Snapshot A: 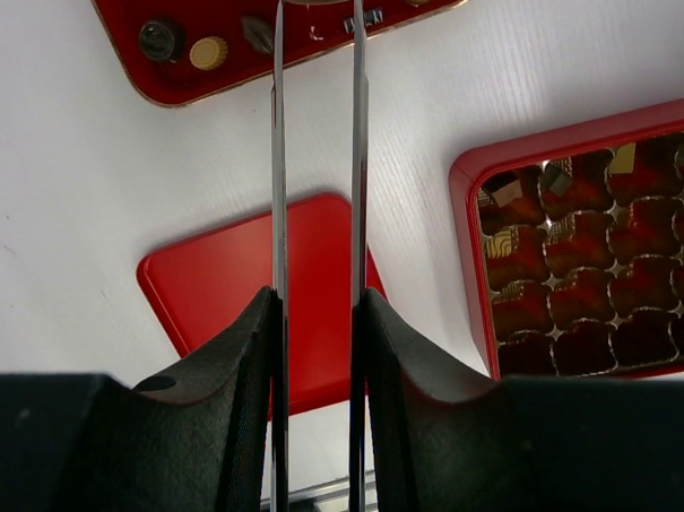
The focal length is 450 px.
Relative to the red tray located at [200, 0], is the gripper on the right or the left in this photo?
Right.

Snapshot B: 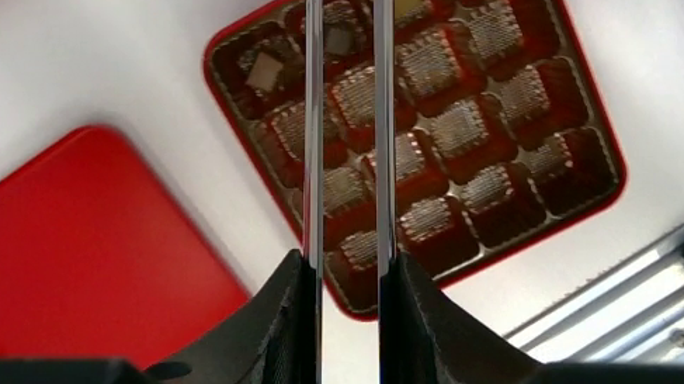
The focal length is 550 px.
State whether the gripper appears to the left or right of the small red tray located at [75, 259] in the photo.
Right.

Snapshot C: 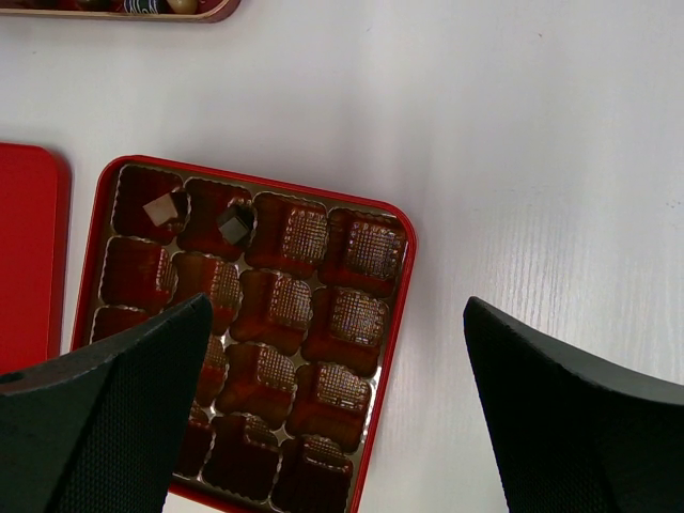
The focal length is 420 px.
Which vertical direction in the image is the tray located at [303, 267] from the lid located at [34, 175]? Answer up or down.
Down.

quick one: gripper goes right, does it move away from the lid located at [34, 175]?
Yes.

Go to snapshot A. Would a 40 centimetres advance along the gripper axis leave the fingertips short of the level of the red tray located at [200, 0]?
No.

